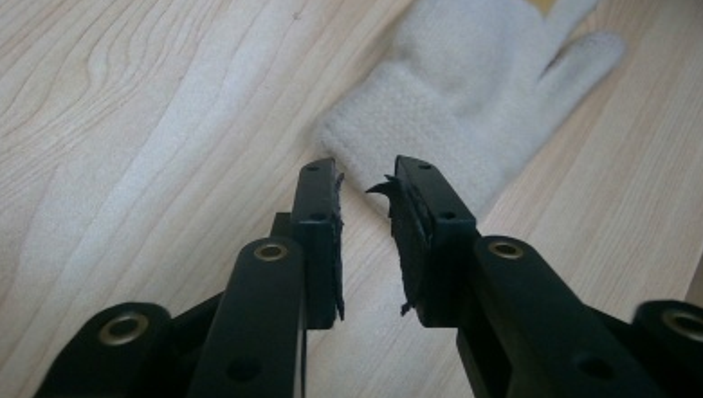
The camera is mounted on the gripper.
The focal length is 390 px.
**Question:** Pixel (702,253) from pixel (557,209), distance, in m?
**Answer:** It's about 0.085 meters.

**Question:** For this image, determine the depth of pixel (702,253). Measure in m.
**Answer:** Roughly 0.206 meters.

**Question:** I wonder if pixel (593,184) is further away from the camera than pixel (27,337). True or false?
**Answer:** true

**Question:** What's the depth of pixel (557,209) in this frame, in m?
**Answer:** That's 0.192 meters.

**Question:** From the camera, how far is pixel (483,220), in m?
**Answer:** Maybe 0.180 meters.

